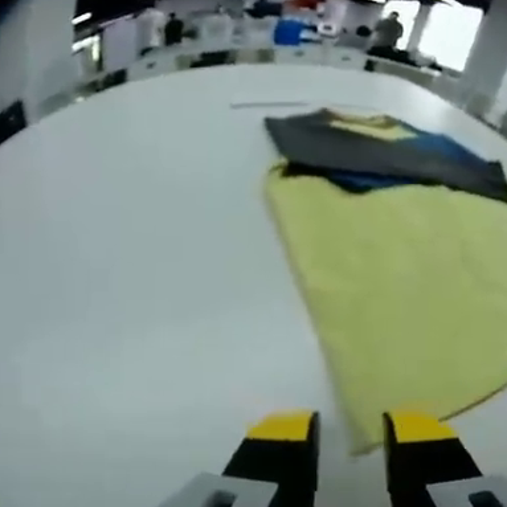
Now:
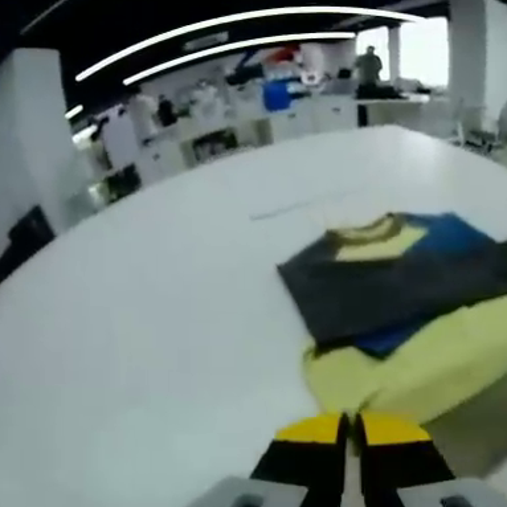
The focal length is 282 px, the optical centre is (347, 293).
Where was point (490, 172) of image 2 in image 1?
[489, 135]
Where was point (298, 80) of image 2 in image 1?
[314, 28]
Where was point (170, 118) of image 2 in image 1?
[175, 38]
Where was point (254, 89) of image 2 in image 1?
[269, 20]
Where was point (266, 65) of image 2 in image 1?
[286, 7]
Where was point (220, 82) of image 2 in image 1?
[237, 12]
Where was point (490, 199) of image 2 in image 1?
[492, 153]
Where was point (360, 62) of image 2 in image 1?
[382, 26]
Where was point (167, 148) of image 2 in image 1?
[164, 59]
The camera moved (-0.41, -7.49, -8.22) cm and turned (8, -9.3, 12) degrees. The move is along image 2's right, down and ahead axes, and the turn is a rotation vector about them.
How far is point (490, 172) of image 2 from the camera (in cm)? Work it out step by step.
Match in image 1: (489, 135)
Lens distortion: too large to triangulate
Depth by eye ≈ 66.6 cm
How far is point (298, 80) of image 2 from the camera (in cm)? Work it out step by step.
Match in image 1: (314, 28)
Lens distortion: too large to triangulate
Depth by eye ≈ 453.4 cm
